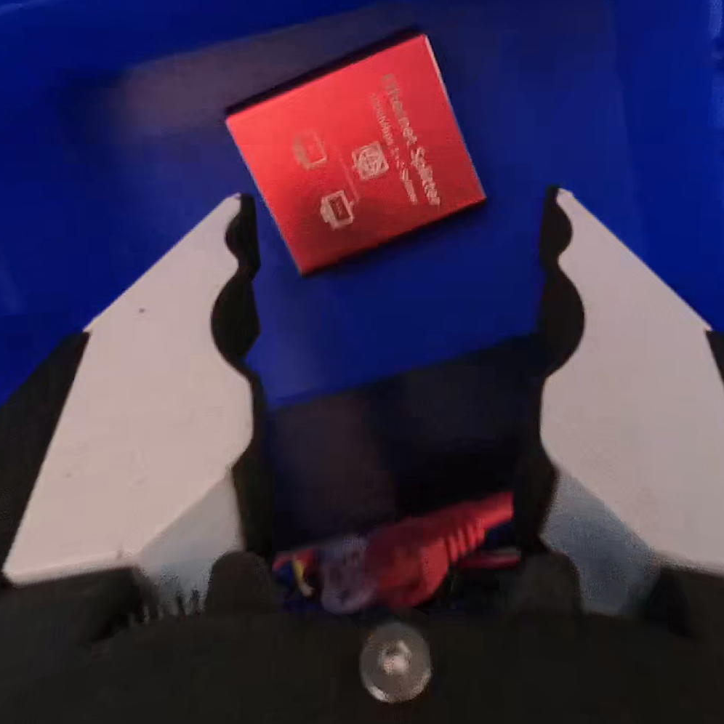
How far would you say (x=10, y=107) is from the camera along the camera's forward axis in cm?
16.5

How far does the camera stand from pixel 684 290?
0.184m

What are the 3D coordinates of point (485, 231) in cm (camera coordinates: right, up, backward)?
(4.4, 4.9, -20.1)

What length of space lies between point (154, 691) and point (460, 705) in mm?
25

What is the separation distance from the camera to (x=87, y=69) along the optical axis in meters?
0.168

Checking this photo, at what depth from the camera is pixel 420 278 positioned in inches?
8.28

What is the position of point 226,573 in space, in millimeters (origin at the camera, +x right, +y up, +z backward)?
(-13, -20, -65)

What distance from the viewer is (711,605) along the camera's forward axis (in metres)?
0.060

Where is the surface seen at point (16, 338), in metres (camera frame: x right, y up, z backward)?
(-0.091, 0.009, -0.163)

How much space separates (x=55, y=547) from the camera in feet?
0.225

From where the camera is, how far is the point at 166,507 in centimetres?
7.1

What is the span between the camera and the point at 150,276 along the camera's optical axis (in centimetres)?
10.3

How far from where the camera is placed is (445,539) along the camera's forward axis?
0.479 ft
